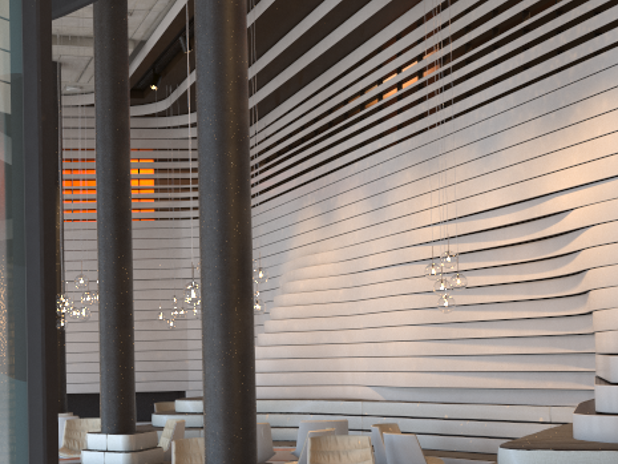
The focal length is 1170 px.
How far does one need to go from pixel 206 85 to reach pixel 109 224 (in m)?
4.39

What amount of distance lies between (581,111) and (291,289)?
22.8 ft

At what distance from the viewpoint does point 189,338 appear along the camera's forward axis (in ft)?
67.3

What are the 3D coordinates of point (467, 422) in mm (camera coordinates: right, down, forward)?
(1726, 2083, 12843)

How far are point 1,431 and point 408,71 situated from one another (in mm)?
12772

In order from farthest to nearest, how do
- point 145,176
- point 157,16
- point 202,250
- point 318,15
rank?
1. point 145,176
2. point 157,16
3. point 318,15
4. point 202,250

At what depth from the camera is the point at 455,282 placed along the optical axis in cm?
1141

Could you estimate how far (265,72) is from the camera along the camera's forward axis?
17.1 m

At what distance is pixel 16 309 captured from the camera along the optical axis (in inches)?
51.4

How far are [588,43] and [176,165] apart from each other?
11741mm

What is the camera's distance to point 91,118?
67.7 ft

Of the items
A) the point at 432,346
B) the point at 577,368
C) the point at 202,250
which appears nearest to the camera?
the point at 202,250

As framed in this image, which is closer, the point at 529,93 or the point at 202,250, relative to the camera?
the point at 202,250

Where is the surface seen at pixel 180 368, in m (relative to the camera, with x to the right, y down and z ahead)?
(-2.27, 2.41, 20.45)

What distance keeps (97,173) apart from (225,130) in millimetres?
4564

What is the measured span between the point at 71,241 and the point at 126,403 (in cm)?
876

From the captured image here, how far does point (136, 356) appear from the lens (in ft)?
67.1

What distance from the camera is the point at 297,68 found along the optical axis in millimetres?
16453

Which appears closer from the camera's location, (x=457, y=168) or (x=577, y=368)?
(x=577, y=368)

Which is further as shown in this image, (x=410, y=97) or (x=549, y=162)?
(x=410, y=97)

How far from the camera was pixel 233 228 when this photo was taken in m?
8.15

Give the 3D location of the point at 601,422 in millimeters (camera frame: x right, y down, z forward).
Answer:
(1789, 1169, 7247)

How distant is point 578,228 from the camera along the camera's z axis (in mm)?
10288
